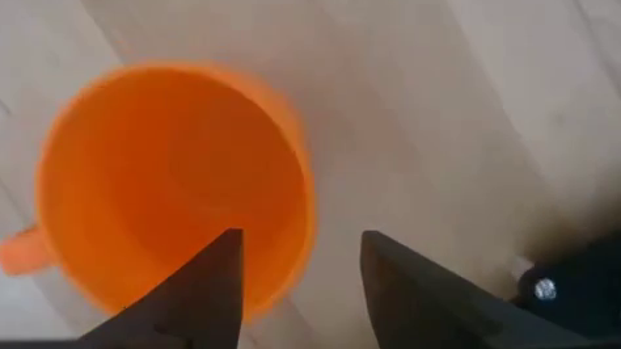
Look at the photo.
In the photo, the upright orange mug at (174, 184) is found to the left of the gripper.
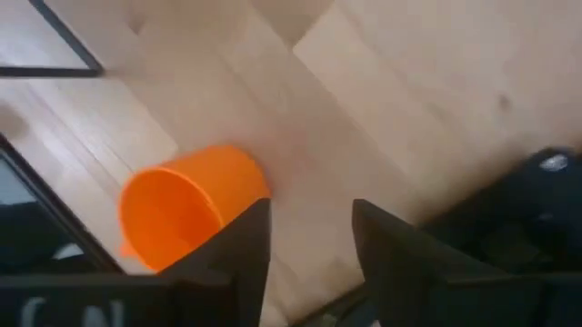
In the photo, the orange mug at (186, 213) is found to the left of the gripper.
